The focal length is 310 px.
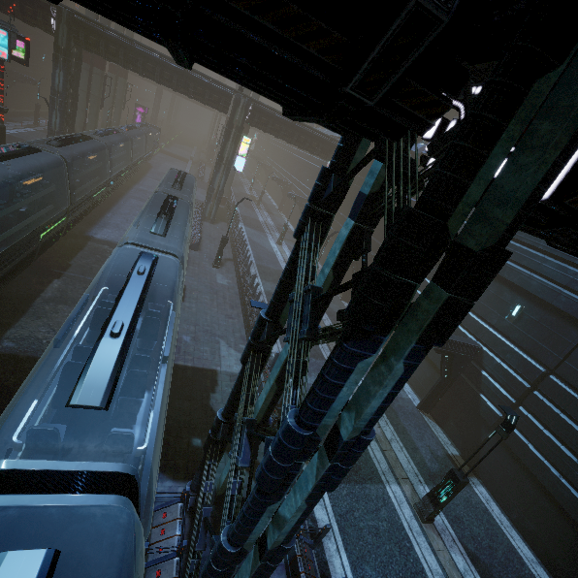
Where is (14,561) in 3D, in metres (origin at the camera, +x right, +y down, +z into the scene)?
(-2.85, 2.82, 3.15)

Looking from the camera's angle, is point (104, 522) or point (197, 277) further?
point (197, 277)

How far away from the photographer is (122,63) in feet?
80.6

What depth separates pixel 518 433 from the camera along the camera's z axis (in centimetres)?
1356

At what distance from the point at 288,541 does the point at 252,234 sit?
1247 inches

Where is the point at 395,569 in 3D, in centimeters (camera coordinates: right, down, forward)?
(330, 873, 957)

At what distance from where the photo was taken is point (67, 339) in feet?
44.7

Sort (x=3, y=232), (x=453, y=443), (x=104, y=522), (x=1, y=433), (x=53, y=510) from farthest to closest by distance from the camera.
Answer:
(x=453, y=443) > (x=3, y=232) > (x=1, y=433) > (x=104, y=522) > (x=53, y=510)

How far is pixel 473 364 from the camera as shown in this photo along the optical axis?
52.9ft

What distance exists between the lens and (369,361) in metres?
3.66

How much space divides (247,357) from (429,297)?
4114mm

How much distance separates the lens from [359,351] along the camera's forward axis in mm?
3571

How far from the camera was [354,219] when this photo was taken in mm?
5633

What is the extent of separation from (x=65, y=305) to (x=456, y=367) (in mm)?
20182

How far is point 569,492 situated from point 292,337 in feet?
46.1

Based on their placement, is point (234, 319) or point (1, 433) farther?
point (234, 319)

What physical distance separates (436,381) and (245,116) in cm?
2652

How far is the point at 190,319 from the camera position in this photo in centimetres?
1662

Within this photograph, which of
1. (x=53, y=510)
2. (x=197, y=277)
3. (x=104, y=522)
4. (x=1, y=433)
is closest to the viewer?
(x=53, y=510)

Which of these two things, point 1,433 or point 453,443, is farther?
point 453,443

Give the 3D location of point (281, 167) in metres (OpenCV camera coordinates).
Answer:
(-1.44, -23.97, 61.45)

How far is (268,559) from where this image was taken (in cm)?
571

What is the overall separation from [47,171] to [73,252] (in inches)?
218
